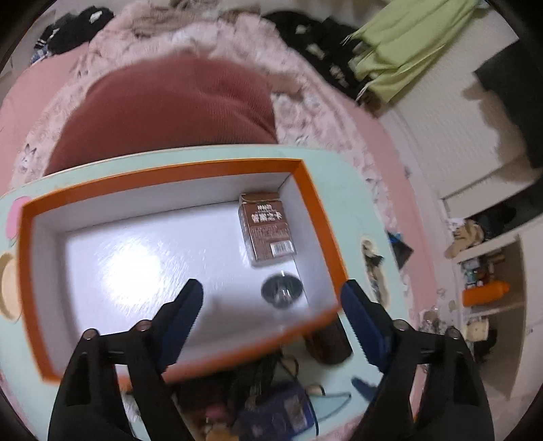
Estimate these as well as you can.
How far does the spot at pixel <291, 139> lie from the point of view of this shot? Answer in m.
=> The depth is 0.442 m.
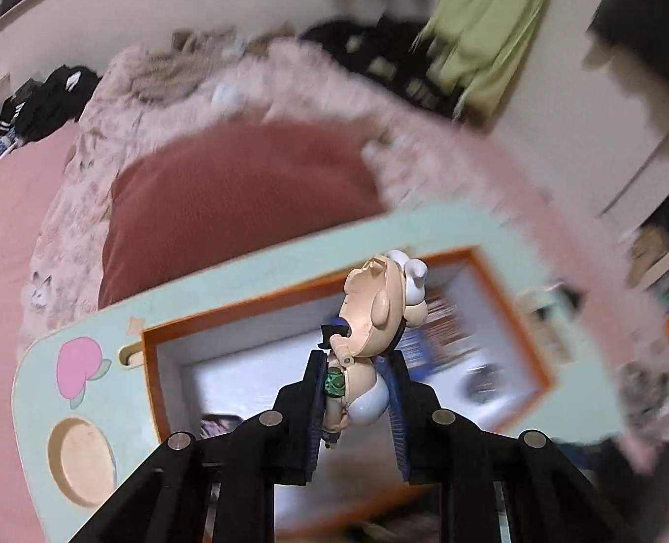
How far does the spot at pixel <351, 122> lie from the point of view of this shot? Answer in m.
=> The depth is 0.520 m.
